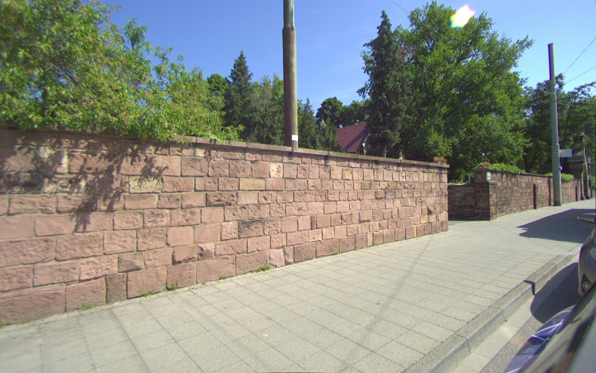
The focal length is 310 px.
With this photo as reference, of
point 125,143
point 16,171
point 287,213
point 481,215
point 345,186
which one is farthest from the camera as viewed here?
point 481,215

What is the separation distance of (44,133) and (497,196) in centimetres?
1484

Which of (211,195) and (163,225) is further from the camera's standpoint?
(211,195)

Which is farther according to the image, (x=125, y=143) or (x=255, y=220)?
(x=255, y=220)

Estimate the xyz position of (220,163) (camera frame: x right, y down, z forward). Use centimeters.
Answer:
(-106, -26, 446)

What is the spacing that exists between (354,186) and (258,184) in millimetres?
2376

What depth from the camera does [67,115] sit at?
3099 mm

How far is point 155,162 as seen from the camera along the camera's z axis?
3.87 m

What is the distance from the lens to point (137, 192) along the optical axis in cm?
372

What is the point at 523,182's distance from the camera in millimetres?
15928

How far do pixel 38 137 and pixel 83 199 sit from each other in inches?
28.4

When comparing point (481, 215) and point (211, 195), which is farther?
point (481, 215)

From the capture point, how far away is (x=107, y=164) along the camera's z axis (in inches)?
139

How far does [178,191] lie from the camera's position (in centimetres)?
406

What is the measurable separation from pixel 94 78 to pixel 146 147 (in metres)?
0.90

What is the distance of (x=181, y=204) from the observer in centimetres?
406

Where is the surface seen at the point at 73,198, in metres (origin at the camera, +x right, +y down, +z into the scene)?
(-2.38, 0.16, 3.33)

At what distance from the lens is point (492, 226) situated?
10.6 meters

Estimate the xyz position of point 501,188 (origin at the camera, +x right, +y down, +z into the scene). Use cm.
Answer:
(913, 24, 1359)

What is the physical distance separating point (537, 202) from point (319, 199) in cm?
1794

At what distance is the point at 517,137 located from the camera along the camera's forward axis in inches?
1116

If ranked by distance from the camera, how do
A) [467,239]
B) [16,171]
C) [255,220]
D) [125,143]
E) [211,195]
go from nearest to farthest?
[16,171] < [125,143] < [211,195] < [255,220] < [467,239]

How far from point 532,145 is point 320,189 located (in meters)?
32.6
